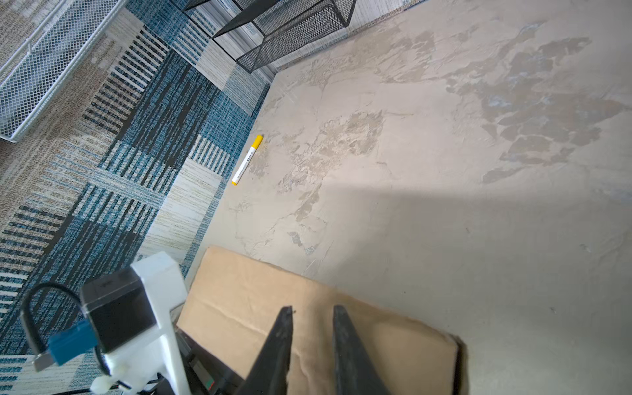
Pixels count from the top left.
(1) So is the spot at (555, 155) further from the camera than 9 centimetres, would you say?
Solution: Yep
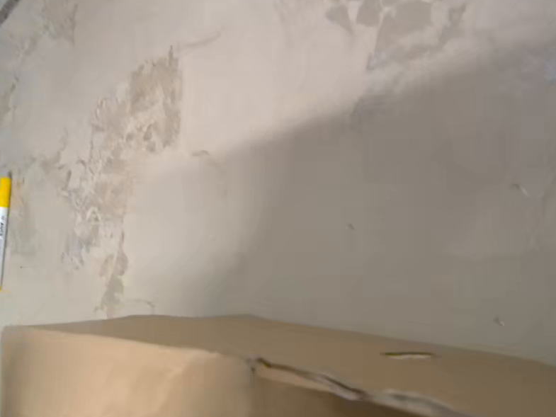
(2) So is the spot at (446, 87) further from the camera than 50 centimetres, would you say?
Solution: Nope
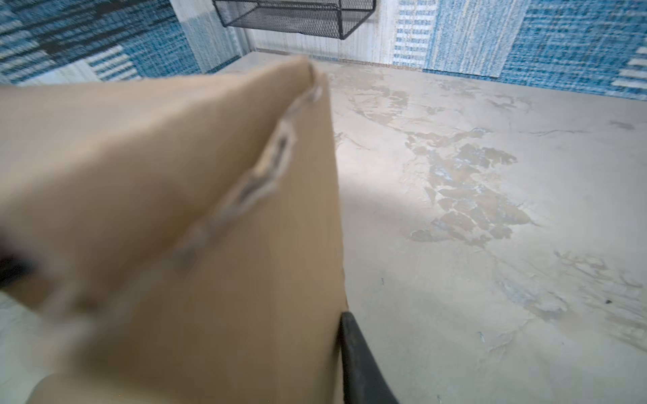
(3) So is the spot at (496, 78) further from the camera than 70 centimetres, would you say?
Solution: Nope
